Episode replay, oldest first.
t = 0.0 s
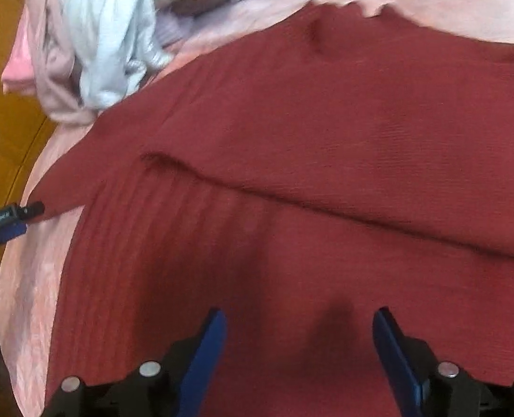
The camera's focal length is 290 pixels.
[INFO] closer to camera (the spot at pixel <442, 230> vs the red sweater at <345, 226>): the spot at pixel <442, 230>
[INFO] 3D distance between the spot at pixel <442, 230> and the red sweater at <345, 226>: 52 mm
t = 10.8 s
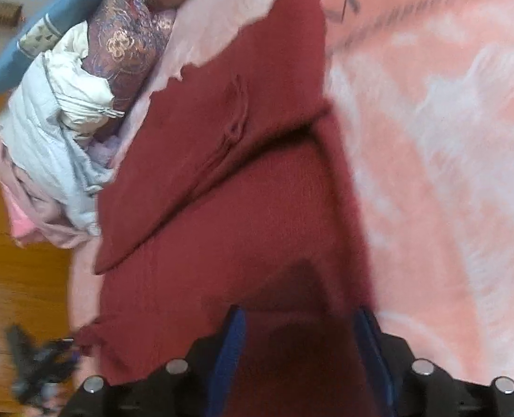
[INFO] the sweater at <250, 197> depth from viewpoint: 210 mm
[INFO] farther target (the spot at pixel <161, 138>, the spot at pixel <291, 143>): the spot at pixel <161, 138>
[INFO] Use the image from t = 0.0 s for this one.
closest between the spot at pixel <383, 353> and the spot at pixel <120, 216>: the spot at pixel <383, 353>
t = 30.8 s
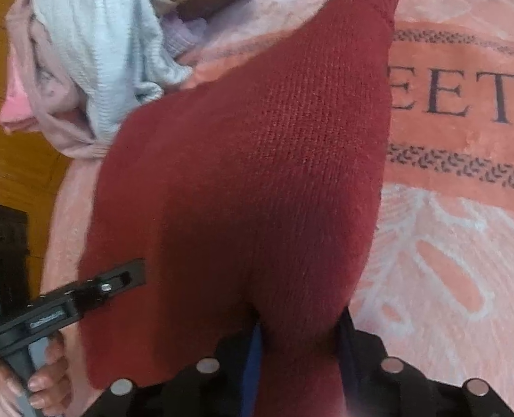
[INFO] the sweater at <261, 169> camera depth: 120 mm
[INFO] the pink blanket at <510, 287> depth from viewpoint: 95 mm
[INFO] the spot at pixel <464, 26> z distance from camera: 143 mm
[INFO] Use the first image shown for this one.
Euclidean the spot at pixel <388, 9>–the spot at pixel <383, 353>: 296 mm
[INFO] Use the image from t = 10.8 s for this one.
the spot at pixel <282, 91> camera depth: 196 mm
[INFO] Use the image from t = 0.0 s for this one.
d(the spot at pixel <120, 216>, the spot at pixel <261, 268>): 155 mm
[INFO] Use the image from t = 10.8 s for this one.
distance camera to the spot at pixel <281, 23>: 235 mm
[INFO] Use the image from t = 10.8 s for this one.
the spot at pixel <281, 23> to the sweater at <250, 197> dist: 173 mm
